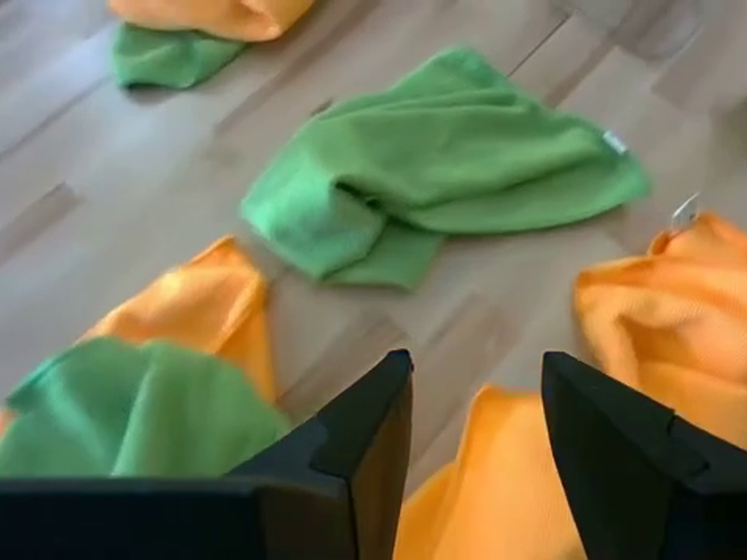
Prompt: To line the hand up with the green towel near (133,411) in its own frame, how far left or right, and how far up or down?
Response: Move 6.1 inches to the left and 3.3 inches down.

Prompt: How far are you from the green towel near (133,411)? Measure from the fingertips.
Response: 8.2 inches away.

